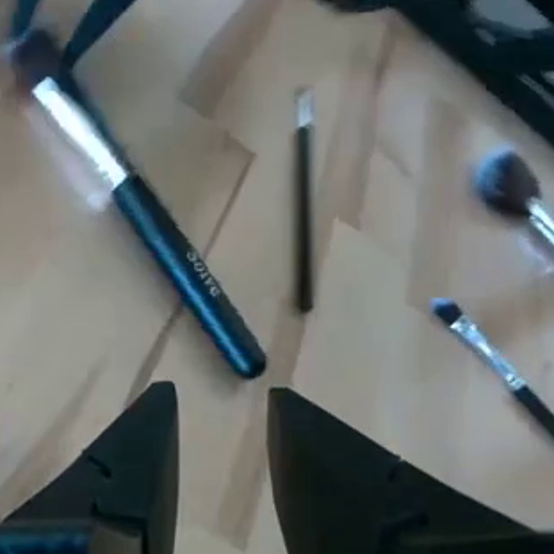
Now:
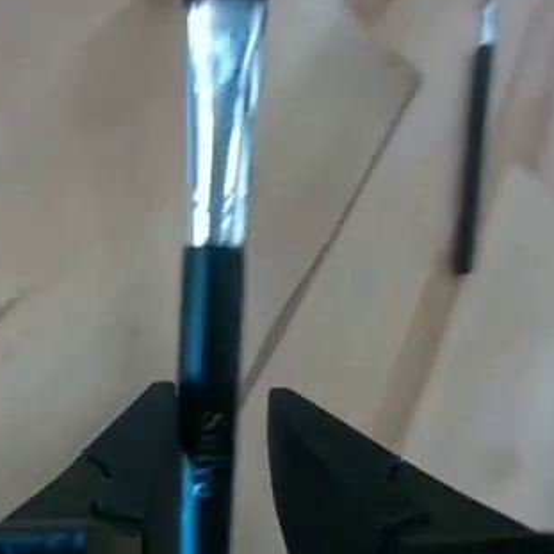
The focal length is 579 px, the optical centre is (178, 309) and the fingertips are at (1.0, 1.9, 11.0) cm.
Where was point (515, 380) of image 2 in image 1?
[361, 400]
